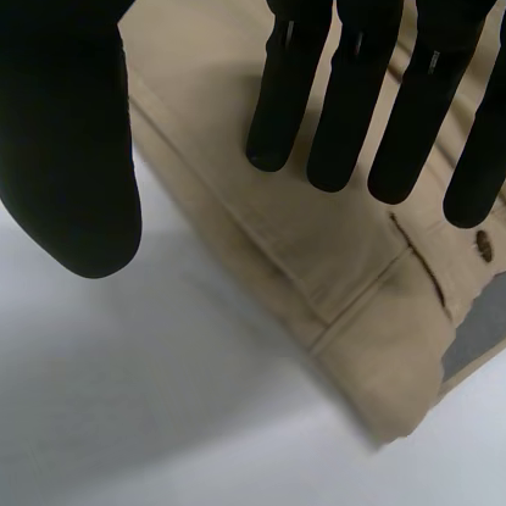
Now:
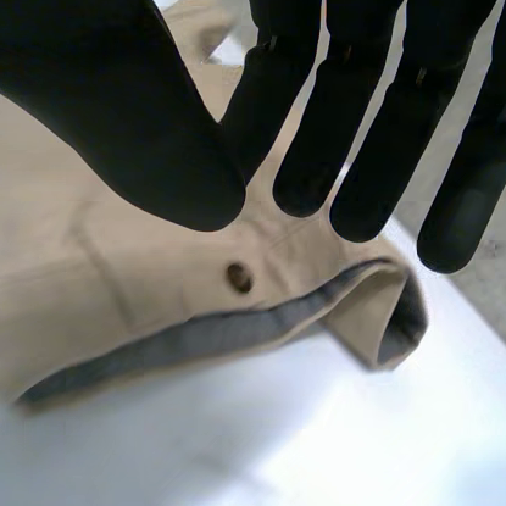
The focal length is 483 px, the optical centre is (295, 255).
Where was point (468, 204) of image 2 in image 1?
moved
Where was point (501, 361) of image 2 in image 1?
out of view
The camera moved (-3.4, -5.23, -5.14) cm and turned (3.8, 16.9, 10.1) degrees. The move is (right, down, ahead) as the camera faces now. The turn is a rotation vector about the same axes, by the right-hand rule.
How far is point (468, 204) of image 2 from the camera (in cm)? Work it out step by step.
In image 1: it moved, so can't triangulate
Depth ≈ 12.1 cm
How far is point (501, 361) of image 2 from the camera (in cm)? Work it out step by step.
In image 1: out of view, so can't triangulate
Depth ≈ 55.2 cm
